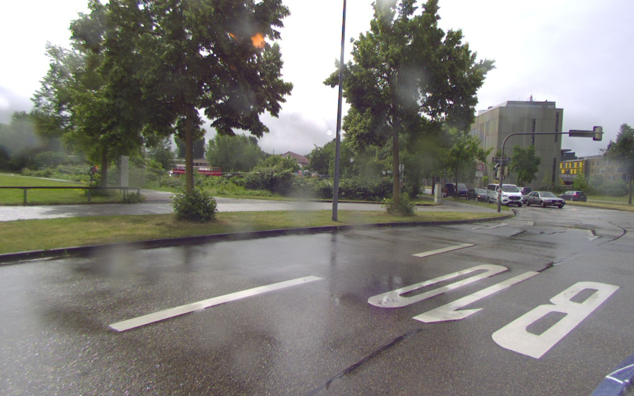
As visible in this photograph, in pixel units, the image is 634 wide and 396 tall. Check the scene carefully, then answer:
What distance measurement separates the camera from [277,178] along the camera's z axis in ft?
98.4

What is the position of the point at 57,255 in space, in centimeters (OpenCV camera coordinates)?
(-477, 102, 696)

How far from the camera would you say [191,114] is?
11.7 metres

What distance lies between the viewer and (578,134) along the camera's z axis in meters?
26.6

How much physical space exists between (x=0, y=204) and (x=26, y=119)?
4.45 metres

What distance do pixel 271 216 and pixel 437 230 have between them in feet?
19.6

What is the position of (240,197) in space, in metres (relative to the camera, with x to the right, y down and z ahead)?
(-4.75, -0.05, 23.61)

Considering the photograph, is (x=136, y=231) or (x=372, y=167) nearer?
(x=136, y=231)

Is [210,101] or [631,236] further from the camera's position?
[631,236]

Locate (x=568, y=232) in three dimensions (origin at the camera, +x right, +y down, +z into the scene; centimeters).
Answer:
(910, 120, 1389)

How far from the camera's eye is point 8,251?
22.0 ft

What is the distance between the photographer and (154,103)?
10832 millimetres

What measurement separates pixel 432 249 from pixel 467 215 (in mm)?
11971

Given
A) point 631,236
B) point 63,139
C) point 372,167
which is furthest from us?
point 372,167

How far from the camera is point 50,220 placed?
10.6m

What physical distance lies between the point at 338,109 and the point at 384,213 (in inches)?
227

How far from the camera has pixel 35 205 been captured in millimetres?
13876

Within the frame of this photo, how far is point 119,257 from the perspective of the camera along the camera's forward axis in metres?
6.92

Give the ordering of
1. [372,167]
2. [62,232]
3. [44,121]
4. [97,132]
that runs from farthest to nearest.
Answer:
[372,167]
[44,121]
[97,132]
[62,232]

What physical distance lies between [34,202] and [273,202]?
409 inches

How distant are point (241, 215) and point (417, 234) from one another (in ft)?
20.9

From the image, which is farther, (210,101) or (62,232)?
(210,101)

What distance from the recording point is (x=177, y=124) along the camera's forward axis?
13001mm
